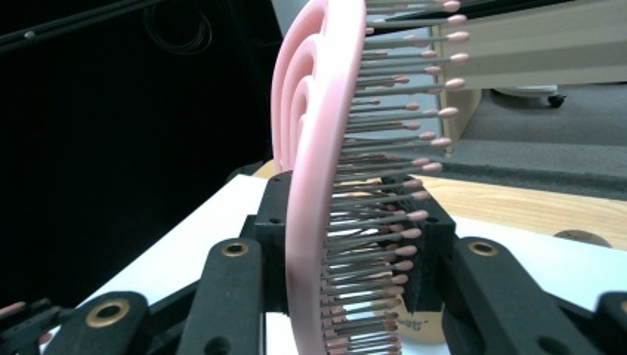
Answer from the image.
From the camera's viewpoint, the farther of the brush seen at (318, 184) and the spot at pixel (571, 24) is the spot at pixel (571, 24).
From the camera's viewpoint, the closer of the spot at pixel (161, 51) and the spot at pixel (340, 114) is the spot at pixel (340, 114).
The depth of the spot at pixel (549, 258) is 316 millimeters.
The spot at pixel (179, 269) sits 474 millimeters from the camera.
The Euclidean distance from the spot at pixel (312, 218) to the brush seen at (318, 184) measures 7 millimeters.
The spot at pixel (394, 191) appears at a camera distance of 85 millimeters.
The distance between the lens and the spot at pixel (312, 218) is 65 millimeters.
The Euclidean distance from the spot at pixel (394, 191) to the spot at pixel (340, 114) measures 32 millimeters.
